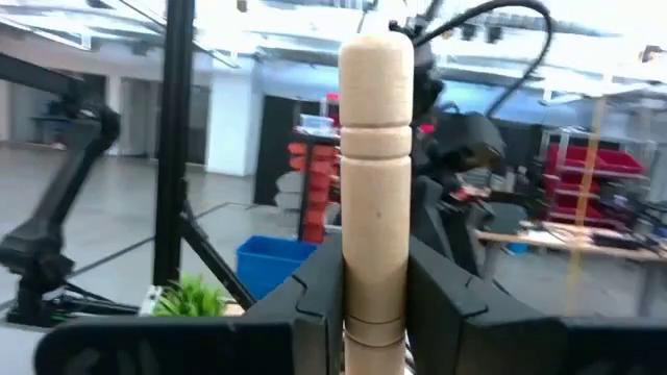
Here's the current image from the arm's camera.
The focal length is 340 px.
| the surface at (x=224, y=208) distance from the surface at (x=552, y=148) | 455.8 centimeters |
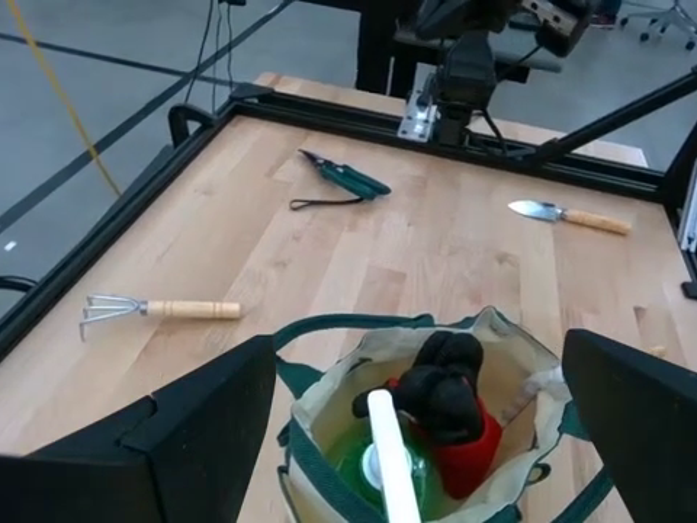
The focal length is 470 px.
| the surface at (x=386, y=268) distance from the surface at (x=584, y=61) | 398.2 centimeters |
